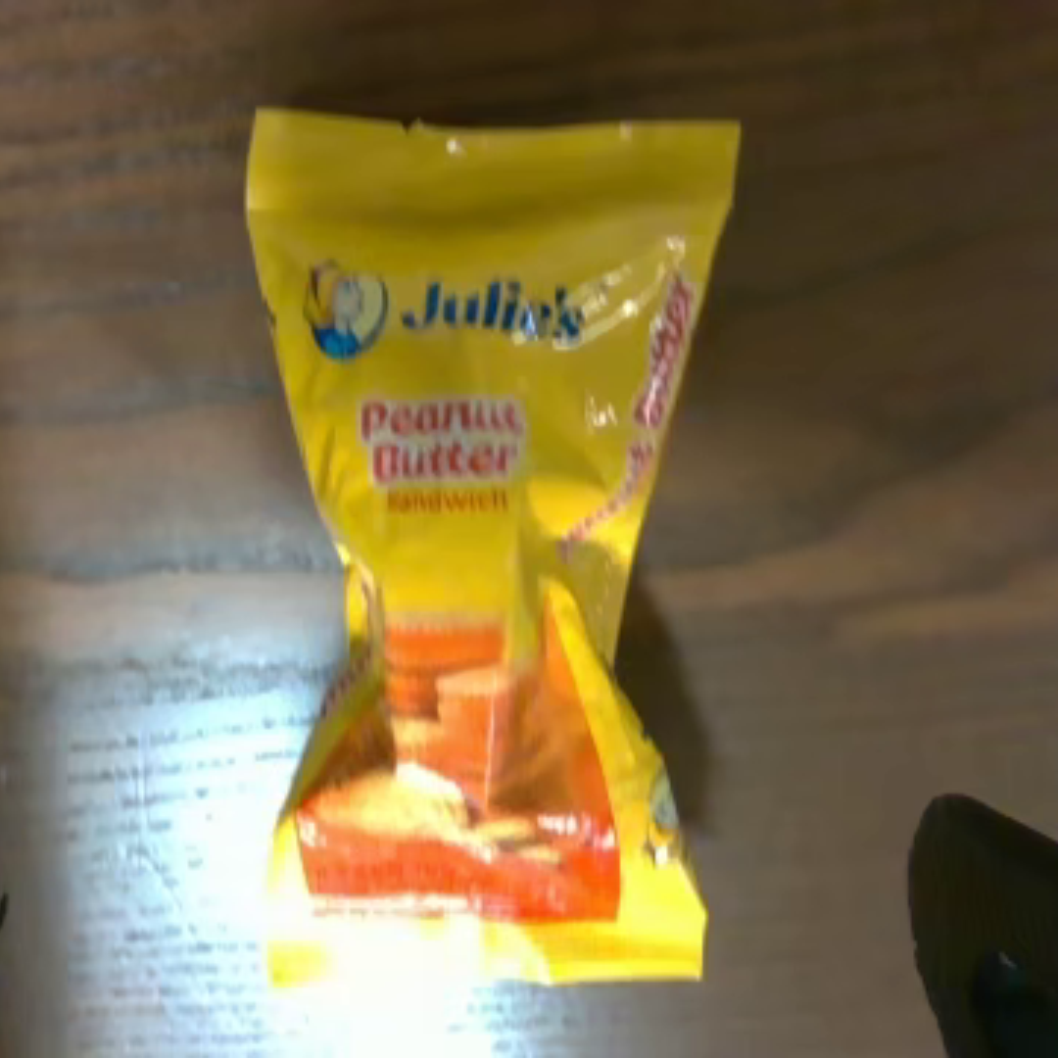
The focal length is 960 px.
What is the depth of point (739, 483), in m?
0.14
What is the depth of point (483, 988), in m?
0.17
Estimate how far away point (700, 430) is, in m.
0.14
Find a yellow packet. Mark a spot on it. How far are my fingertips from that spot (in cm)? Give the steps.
Where the fingertips would meet: at (433, 875), depth ~ 9.5 cm
Yellow packet: at (486, 260), depth ~ 12.0 cm
Forward = object depth - fingertip depth = 12.0 - 9.5 = 2.5 cm
Right of the fingertips ~ 0.7 cm
Down from the fingertips ~ -6.8 cm
Distance = sqrt(forward**2 + right**2 + down**2) = sqrt(2.5**2 + 0.7**2 + (-6.8)**2) = 7.3 cm
